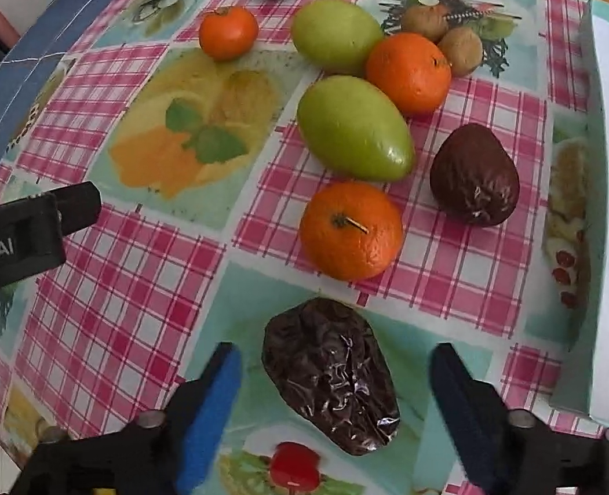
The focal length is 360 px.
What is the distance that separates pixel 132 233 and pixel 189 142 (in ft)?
0.185

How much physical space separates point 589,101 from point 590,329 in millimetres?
119

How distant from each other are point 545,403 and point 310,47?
0.188m

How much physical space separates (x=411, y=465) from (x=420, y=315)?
0.059m

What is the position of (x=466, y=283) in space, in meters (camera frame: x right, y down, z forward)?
(0.063, 0.014, 0.128)

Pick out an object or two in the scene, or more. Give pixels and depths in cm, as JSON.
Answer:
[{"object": "dark wrinkled fruit", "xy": [330, 375], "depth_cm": 9.9}]

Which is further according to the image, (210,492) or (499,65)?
(499,65)

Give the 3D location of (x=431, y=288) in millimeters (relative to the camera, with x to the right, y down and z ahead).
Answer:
(49, 16, 131)

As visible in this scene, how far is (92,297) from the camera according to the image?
0.163 metres

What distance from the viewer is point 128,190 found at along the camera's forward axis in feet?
0.592

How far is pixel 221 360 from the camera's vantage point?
3.90 inches

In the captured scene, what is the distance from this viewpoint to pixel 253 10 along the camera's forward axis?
0.691 feet

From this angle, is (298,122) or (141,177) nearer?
(298,122)

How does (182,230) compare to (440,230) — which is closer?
(440,230)

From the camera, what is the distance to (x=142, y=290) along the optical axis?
15.7 centimetres

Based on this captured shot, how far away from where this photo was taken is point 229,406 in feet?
0.318

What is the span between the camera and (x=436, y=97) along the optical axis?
0.134 metres

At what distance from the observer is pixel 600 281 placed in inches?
3.46
